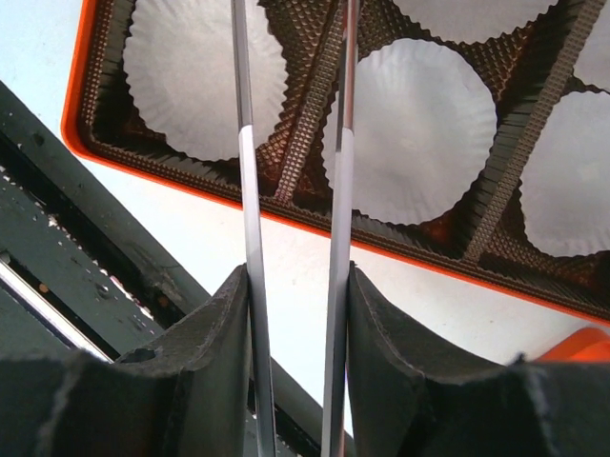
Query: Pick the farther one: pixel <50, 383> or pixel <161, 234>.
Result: pixel <161, 234>
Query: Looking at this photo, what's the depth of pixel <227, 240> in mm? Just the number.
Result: 264
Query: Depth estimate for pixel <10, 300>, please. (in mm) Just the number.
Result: 273
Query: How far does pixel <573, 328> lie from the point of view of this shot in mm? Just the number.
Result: 279
